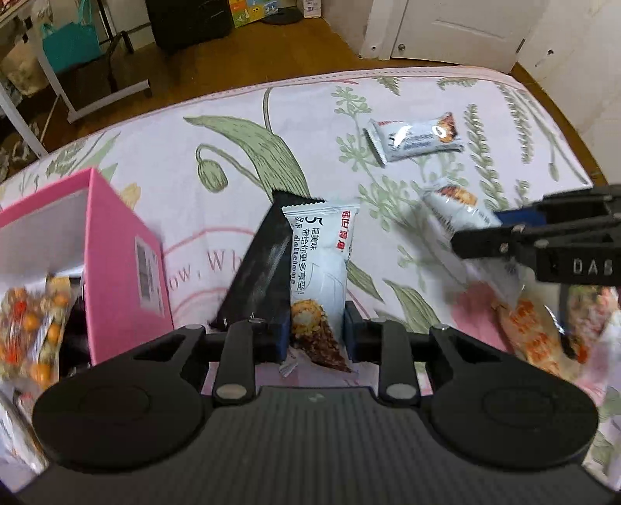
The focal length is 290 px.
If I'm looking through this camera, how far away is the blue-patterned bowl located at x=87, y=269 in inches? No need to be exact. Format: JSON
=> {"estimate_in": null}
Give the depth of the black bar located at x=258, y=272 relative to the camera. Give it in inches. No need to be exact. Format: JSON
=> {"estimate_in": 8}
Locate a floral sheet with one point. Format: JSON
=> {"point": [233, 117]}
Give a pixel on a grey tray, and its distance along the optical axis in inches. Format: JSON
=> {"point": null, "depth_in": null}
